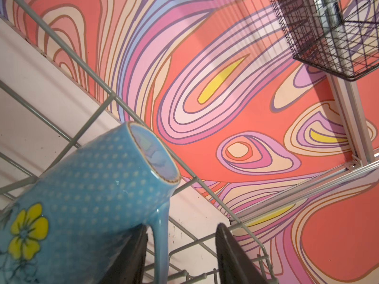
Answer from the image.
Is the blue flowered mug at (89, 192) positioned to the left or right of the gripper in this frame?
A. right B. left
B. left
